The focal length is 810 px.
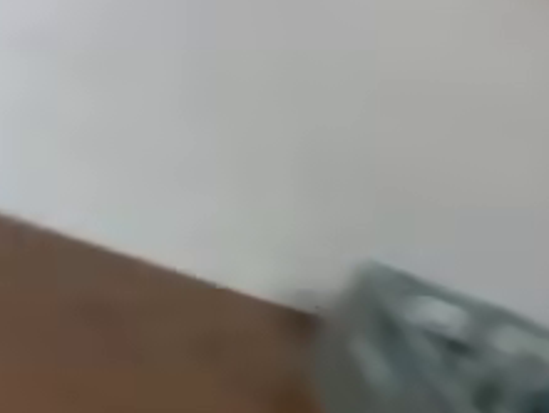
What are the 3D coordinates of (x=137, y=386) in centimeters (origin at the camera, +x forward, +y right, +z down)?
(52.4, -9.0, 11.7)

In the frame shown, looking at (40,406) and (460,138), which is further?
(460,138)

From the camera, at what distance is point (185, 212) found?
67.9 centimetres

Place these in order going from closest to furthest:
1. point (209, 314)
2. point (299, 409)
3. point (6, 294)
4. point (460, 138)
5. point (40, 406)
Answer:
point (40, 406) < point (6, 294) < point (299, 409) < point (209, 314) < point (460, 138)

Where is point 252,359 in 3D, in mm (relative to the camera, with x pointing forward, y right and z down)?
(634, -19, 119)

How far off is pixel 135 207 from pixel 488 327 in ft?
1.05

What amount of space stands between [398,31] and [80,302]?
0.33 meters

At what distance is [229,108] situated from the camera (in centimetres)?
64.7

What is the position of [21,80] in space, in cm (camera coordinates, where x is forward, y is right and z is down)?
(59.0, -19.0, -9.4)

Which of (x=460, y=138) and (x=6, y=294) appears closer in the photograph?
(x=6, y=294)

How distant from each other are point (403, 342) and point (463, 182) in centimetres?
22.7

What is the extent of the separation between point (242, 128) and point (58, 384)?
0.27 m

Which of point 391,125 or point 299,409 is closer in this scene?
point 299,409

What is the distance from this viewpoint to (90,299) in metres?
0.59

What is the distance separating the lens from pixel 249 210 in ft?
2.28

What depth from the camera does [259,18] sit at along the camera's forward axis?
0.62 m

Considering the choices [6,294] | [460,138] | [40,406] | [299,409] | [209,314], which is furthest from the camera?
[460,138]

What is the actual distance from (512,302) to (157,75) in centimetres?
43.8

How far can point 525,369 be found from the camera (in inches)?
28.32

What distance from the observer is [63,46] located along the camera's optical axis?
587 millimetres

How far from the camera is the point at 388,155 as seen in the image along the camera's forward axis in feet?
2.33

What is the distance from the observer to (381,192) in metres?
0.73

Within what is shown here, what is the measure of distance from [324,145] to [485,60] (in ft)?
0.51
